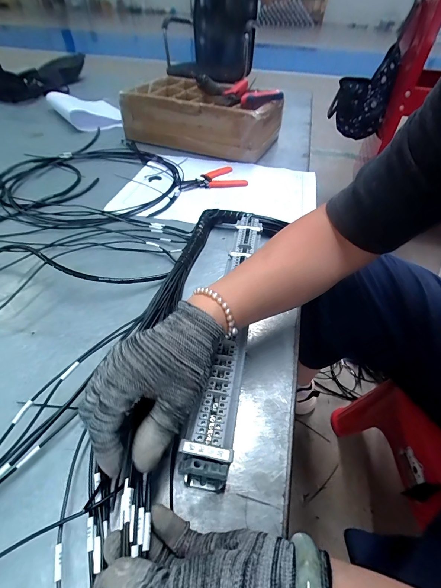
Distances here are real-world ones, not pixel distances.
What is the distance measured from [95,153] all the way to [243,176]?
1.373 ft

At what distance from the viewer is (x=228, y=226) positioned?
0.552 meters

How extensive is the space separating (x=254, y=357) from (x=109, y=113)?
4.483 ft

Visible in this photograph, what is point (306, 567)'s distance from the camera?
156 mm

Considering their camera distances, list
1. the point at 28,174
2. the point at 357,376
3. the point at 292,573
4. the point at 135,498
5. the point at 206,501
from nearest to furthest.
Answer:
1. the point at 292,573
2. the point at 135,498
3. the point at 206,501
4. the point at 28,174
5. the point at 357,376

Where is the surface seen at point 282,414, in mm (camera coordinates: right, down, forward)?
(65, 127, 308)

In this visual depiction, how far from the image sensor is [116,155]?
0.803 meters

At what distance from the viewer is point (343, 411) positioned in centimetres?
72.1

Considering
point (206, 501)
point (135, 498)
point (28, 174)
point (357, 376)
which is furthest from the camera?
point (357, 376)

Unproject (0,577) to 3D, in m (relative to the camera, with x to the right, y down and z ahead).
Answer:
(-0.165, 0.212, 0.217)

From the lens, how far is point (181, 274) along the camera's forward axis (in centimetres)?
42.7

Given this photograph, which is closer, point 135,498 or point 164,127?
point 135,498

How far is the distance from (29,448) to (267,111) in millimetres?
834

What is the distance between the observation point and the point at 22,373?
33.5 centimetres

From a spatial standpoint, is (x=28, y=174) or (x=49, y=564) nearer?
(x=49, y=564)

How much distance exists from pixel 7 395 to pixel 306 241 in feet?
1.178

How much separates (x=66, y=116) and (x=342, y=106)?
1.094m

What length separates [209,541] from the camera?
210 millimetres

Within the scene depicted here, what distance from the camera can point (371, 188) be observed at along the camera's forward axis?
0.270 m

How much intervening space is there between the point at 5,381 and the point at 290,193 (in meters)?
0.699

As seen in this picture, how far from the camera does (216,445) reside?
0.782 feet

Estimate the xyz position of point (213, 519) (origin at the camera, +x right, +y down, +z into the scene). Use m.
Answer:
(-0.006, 0.191, 0.245)

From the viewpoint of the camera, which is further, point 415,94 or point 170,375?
point 415,94
